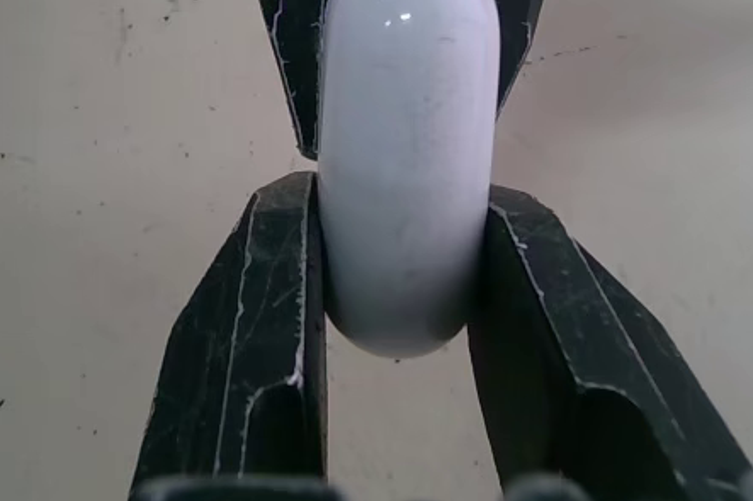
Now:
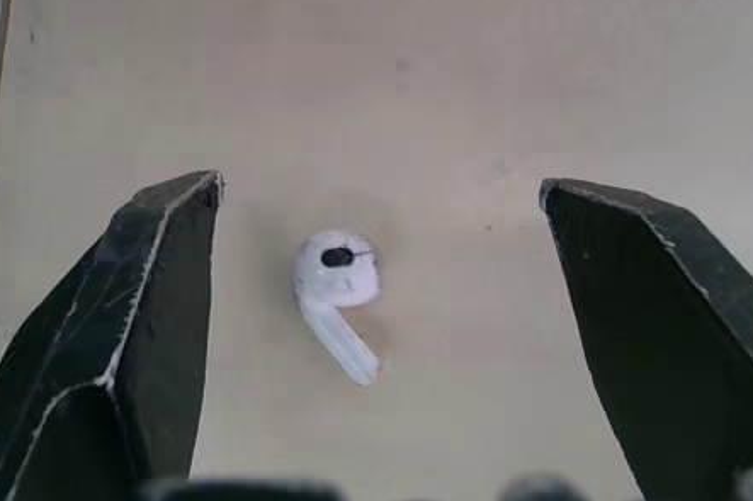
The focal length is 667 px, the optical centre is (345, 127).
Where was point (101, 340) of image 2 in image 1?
on the gripper
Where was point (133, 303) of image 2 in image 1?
on the gripper
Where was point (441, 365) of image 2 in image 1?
out of view
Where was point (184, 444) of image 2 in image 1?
on the gripper
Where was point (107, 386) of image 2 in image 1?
on the gripper
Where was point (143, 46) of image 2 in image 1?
out of view
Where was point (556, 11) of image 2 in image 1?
out of view
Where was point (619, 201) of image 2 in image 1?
on the gripper
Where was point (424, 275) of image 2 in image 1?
out of view
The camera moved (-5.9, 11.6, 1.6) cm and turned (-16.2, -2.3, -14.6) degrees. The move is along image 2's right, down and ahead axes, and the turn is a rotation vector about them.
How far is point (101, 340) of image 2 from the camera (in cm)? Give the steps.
Same point in image 1: it moves with the camera, so can't triangulate
Estimated depth ≈ 6.2 cm
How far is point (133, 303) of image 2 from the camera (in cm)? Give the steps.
Same point in image 1: it moves with the camera, so can't triangulate
Estimated depth ≈ 6.5 cm
